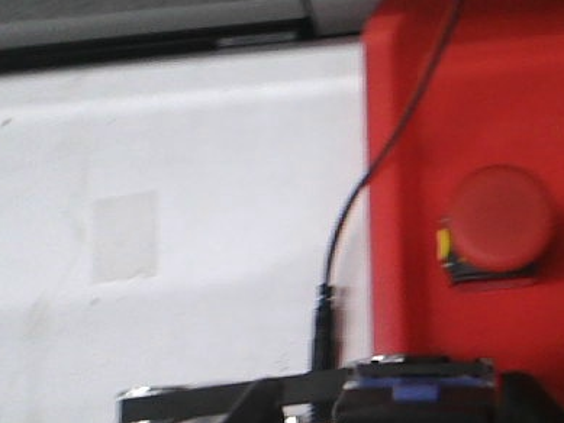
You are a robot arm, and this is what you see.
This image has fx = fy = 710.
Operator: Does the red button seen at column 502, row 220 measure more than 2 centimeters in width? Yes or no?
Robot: Yes
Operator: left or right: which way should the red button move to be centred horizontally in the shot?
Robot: Left
